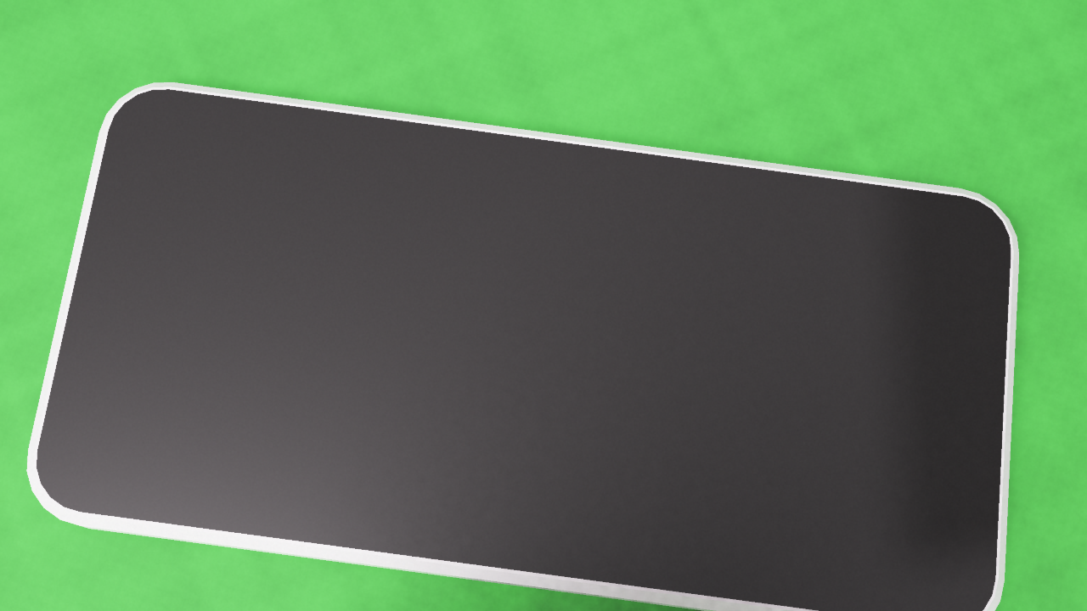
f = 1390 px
* **camera range to the phone near (532,359):** 22 centimetres
* **distance the phone near (532,359) to pixel (196,91):** 7 centimetres
* **depth at pixel (923,416):** 22 centimetres
* **pixel (301,303) camera distance:** 23 centimetres
* **distance pixel (161,380) to pixel (608,468):** 7 centimetres
* **depth reading for pixel (161,380):** 22 centimetres
* **pixel (196,91) distance to camera:** 23 centimetres
